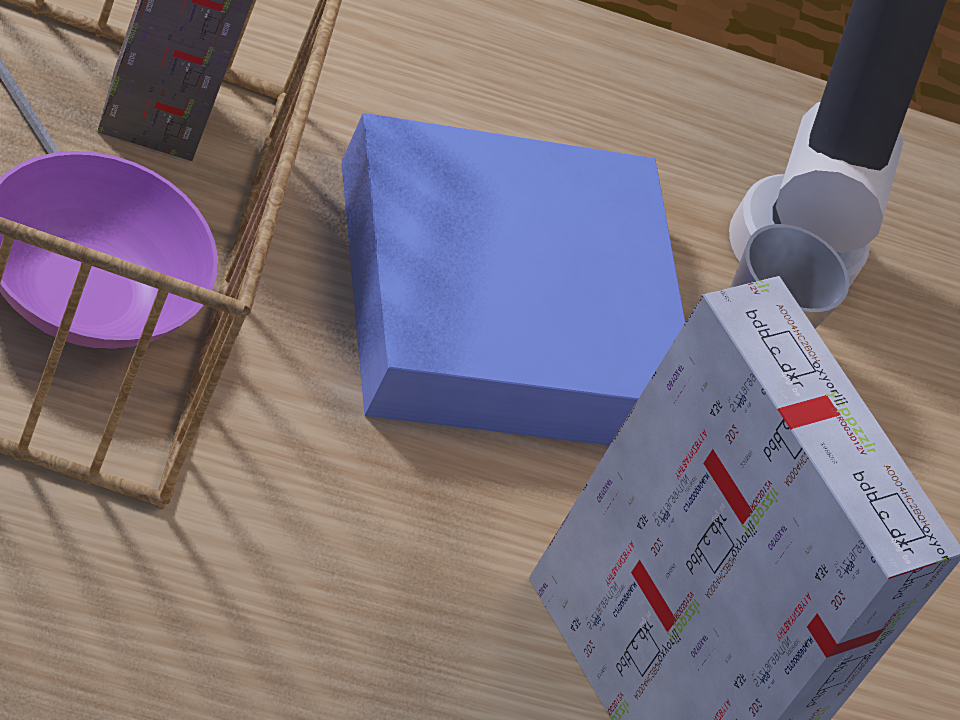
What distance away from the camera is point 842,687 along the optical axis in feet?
5.432

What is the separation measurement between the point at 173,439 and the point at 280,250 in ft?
0.648

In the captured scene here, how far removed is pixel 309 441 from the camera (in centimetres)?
185.3

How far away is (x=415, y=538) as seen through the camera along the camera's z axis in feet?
6.012

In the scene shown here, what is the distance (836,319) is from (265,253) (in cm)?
58.0

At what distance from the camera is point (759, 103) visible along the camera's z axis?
2.208 m

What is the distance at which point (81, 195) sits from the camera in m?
1.887

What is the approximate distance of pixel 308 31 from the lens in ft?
6.498

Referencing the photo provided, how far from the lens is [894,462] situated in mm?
1588

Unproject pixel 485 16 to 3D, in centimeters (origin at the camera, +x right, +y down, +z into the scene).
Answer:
(0.4, -26.5, 216.5)

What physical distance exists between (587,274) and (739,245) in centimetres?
17.7

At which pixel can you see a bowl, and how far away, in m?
(109, 223), 1.894 m

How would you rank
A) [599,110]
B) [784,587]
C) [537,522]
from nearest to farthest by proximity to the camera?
[784,587], [537,522], [599,110]

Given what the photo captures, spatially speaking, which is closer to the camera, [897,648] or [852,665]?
[852,665]

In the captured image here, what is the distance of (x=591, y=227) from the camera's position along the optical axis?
6.504ft

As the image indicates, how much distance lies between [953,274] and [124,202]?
662 mm

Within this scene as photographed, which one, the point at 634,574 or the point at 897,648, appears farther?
the point at 897,648

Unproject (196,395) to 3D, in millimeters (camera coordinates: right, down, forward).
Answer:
(-179, 22, 1768)
